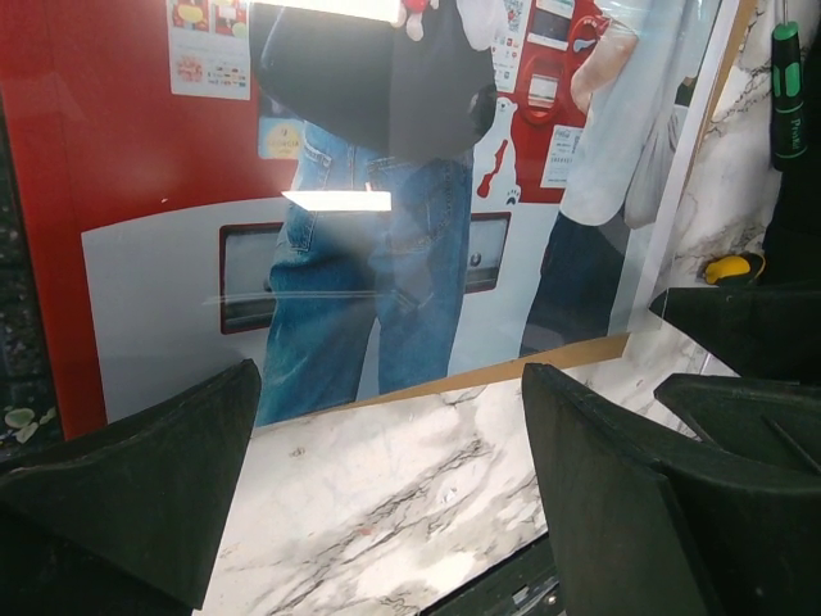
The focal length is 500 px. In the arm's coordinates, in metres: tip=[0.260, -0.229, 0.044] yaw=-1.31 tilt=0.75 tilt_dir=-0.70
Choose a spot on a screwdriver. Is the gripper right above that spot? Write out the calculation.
Screwdriver: pixel (788, 131)
Going straight down, the gripper lands at: (347, 341)
Gap right in the image ≈ 0.303 m
Gap up in the image ≈ 0.044 m
Image right, in the arm's axes = (cos(yaw), sin(yaw)) = (cos(-1.31), sin(-1.31)) = (0.258, -0.966)
Image up, in the arm's axes = (-sin(yaw), cos(yaw)) = (0.966, 0.258)
Move = gap right * image right + gap up * image up = 0.303 * (0.258, -0.966) + 0.044 * (0.966, 0.258) = (0.121, -0.281) m
Goal = tip + move = (0.260, -0.229) + (0.121, -0.281) = (0.381, -0.510) m
Length of the move = sqrt(0.121^2 + (-0.281)^2) = 0.306 m
Lined up (within 0.02 m)? 0.306 >= 0.02, so no
